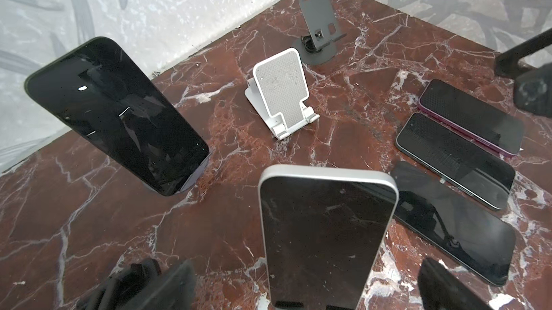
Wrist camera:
Which is the shorter reach from the fingertips, the purple-edged phone located at 478,119 or the black phone located at 447,218? Answer in a sentence. -> For the purple-edged phone located at 478,119 versus the black phone located at 447,218, the item nearer the tool tip is the black phone.
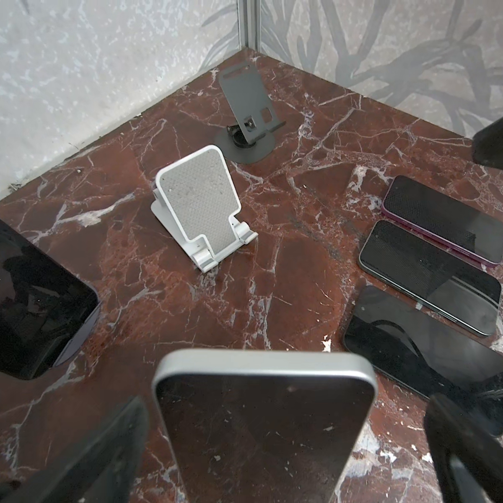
Which is the shorter reach from the fingertips, the black phone located at 429,357 or the purple-edged phone located at 440,217? Answer in a sentence. -> For the black phone located at 429,357 versus the purple-edged phone located at 440,217, the item nearer the tool tip is the black phone.
